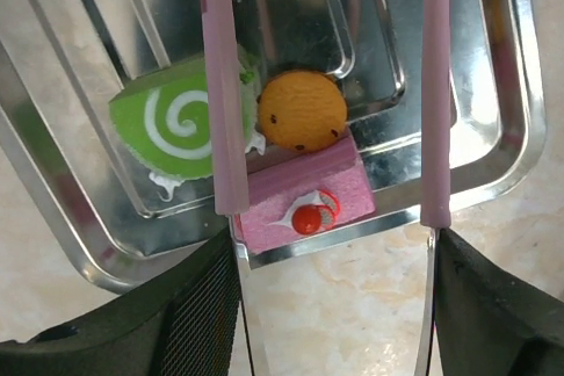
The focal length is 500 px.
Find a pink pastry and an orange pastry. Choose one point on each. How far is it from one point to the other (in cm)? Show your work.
Pink pastry: at (309, 192), depth ≈ 23.1 cm
Orange pastry: at (302, 113), depth ≈ 24.4 cm
Offset in the image plane ≈ 3.8 cm
Depth offset = 24.4 - 23.1 = 1.3 cm
Straight-line distance = √(offset in the image plane² + depth offset²) = √(3.8² + 1.3²) = 4.0 cm
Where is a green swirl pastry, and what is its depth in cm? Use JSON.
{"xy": [159, 109], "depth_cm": 21.2}
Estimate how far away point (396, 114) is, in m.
0.256
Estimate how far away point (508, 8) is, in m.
0.235
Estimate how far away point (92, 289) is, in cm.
28.6
